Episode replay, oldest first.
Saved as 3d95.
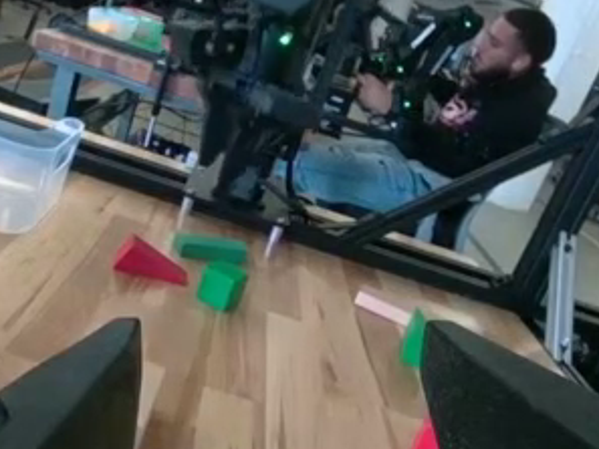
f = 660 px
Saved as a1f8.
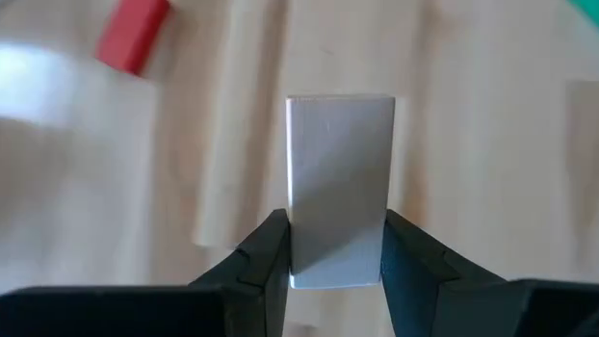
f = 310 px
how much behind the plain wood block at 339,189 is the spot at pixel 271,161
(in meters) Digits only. 0.122
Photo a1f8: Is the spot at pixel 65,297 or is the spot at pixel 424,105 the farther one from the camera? spot at pixel 424,105
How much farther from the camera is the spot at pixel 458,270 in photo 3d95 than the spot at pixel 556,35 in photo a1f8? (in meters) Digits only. 0.642
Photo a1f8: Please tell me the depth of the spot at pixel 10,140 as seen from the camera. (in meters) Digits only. 0.245
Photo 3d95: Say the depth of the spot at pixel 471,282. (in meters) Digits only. 0.805
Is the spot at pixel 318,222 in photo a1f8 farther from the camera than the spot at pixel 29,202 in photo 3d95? No
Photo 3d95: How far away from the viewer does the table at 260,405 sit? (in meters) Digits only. 0.437
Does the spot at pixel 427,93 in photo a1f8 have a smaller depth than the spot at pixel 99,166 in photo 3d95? Yes
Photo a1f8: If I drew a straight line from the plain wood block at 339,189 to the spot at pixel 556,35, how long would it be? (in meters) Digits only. 0.205
